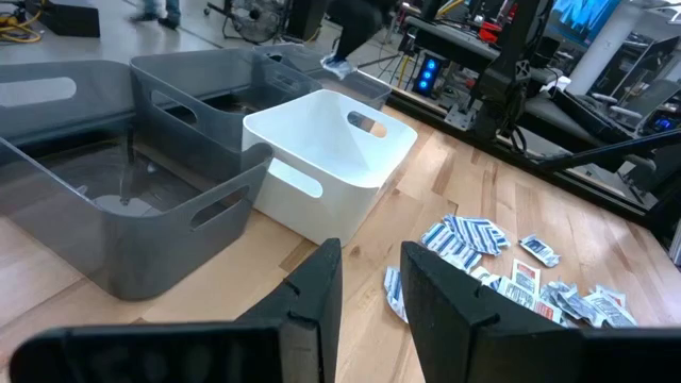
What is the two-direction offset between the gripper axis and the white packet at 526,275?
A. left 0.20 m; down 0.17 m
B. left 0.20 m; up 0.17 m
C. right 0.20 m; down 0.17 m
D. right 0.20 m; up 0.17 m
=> C.
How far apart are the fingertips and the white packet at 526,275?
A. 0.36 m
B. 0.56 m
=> A.
